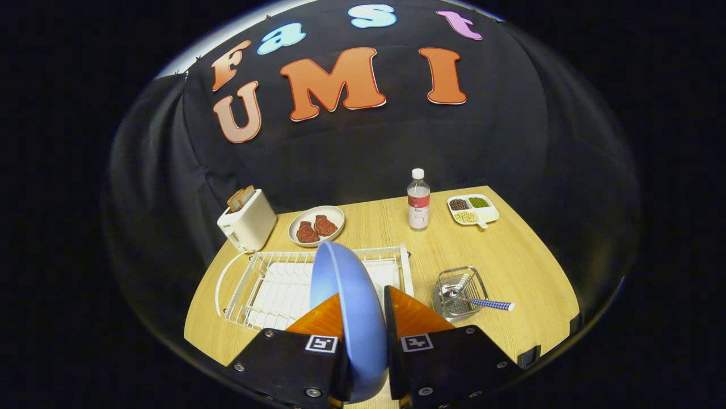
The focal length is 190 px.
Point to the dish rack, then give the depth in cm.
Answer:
(256, 283), 39.2 cm

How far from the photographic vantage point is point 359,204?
27.29 inches

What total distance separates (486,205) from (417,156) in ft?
1.060

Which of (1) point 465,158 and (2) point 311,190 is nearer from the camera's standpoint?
(1) point 465,158

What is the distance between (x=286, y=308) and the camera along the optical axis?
0.338 m

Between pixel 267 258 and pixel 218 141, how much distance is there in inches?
26.91

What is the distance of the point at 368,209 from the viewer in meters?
0.658

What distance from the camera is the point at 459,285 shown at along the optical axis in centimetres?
30.8

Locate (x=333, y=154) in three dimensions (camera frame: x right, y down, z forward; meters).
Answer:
(-0.131, -0.249, 0.658)

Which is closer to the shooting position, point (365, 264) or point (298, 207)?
point (365, 264)

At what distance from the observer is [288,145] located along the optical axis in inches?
24.89

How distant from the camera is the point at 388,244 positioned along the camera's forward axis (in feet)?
1.602

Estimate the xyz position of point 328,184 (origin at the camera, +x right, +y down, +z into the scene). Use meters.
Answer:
(-0.161, -0.130, 0.741)

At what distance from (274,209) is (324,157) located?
1.349 feet

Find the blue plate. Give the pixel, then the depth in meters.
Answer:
(346, 295), 0.097 meters

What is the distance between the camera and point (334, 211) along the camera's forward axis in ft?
2.103

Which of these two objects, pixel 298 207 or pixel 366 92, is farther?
pixel 298 207

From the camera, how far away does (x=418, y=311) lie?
0.095m

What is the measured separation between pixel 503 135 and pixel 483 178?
0.247 metres
